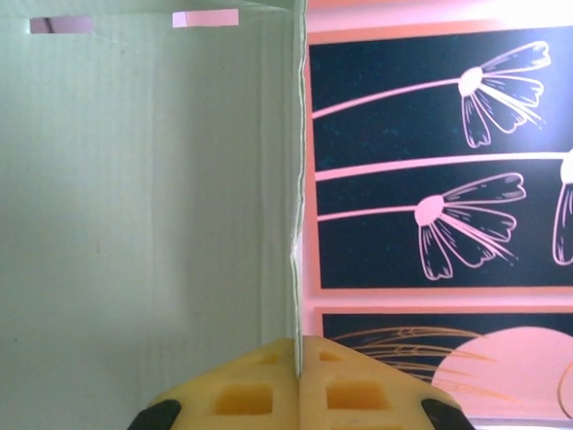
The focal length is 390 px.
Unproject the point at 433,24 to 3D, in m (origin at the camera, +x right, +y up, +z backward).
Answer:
(0.144, 0.187, -0.375)

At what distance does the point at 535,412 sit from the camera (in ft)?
1.958

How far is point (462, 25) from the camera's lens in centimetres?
37.2

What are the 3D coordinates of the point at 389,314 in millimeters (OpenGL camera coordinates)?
(144, -139, -537)

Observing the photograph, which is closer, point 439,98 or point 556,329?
point 439,98

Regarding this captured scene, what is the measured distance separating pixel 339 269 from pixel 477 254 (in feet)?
0.575

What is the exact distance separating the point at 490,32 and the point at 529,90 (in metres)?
0.074

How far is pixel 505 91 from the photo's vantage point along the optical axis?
0.395m

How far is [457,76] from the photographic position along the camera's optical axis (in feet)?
1.289

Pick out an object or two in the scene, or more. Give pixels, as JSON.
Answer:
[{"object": "paper box", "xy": [124, 222]}]

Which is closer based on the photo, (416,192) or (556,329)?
(416,192)

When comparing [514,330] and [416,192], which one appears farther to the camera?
[514,330]

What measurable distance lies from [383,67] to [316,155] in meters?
0.117

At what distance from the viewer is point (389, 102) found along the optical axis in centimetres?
41.1

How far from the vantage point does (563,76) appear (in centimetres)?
38.4

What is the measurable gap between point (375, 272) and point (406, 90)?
232mm

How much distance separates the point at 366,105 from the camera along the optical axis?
415mm

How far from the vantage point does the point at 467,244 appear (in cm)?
47.7
